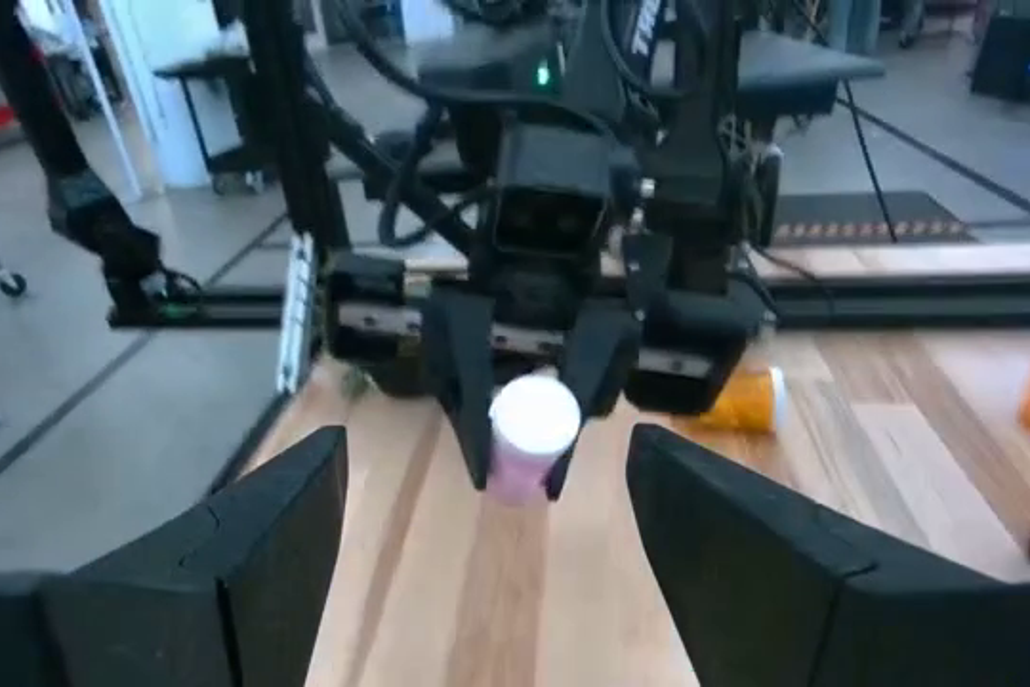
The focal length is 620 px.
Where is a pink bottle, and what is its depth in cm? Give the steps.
Pixel: (533, 411)
Endpoints: (493, 438), (573, 442)
Size in the image = sqrt((573 - 493)**2 + (442 - 438)**2) = 80 px
Actual size ~ 2.4 cm
Depth = focal length * actual size / size in the image = 620 * 2.4 / 80 = 18.6 cm
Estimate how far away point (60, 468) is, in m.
1.858
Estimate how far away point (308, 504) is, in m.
0.084
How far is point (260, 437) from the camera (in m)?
0.511
